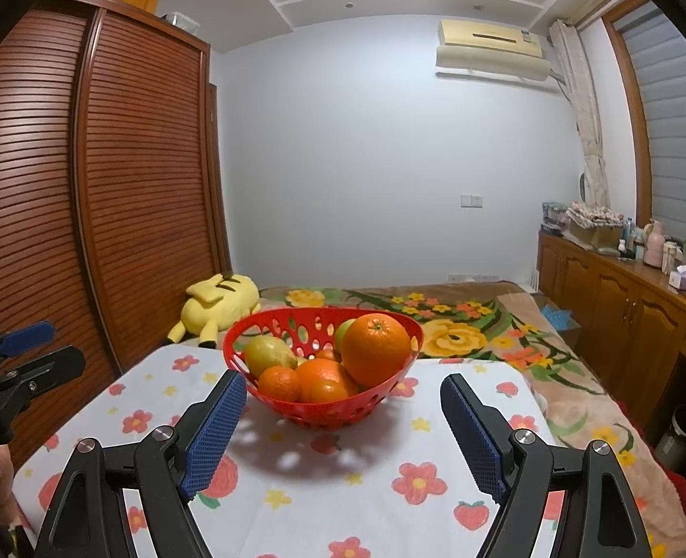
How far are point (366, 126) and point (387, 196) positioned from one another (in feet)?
1.820

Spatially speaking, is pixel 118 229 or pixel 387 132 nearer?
pixel 118 229

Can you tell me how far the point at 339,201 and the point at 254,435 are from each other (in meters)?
2.013

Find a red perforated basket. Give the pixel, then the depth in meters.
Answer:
(319,413), 0.260 meters

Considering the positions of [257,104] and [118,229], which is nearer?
[118,229]

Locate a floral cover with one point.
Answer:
(447,313)

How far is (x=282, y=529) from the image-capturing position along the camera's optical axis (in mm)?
193

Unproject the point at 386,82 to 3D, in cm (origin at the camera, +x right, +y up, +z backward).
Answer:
(31.7, 146.7, -182.1)

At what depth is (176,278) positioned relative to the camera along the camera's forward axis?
1080mm

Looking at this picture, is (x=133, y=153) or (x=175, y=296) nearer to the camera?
(x=133, y=153)

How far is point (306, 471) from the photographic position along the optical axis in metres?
0.266

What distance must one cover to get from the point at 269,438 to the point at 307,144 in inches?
84.21

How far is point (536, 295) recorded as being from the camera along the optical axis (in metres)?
1.805

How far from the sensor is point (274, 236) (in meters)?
2.341

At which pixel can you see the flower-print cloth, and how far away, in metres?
(351,480), 0.251 metres

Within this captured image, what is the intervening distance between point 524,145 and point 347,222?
1.537 meters

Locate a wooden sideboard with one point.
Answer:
(638, 308)

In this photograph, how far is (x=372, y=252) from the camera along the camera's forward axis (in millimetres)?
2255

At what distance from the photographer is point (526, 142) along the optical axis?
1761mm

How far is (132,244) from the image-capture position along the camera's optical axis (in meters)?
0.834

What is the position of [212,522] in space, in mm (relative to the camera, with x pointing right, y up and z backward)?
(-127, -233, -190)
